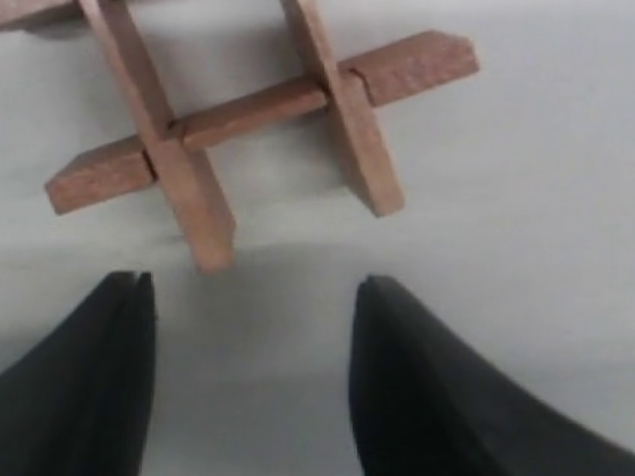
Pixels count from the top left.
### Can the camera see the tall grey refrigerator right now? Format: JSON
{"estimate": false}

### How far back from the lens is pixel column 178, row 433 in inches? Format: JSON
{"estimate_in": 6.3}

